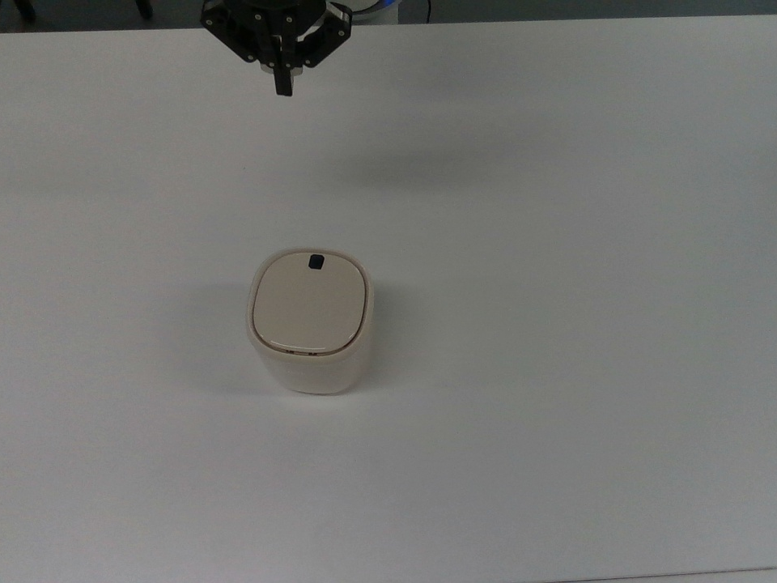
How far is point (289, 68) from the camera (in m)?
0.644
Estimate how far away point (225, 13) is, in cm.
60.0
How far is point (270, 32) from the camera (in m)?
0.609
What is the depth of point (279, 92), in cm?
67.5
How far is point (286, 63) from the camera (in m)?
0.638
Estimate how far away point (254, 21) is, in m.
0.587
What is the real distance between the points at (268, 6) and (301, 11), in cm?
4.3
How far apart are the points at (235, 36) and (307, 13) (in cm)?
7.1
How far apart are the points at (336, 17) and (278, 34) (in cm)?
5.2
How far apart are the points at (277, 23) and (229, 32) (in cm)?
4.4
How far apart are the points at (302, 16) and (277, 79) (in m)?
0.082
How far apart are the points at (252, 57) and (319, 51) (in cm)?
6.0
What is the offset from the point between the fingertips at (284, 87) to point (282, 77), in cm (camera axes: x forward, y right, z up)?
-1.3, 0.0, 0.6
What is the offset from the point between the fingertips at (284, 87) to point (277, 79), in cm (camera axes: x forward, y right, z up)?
-2.5, -0.2, 0.0
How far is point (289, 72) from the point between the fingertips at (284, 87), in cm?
3.1
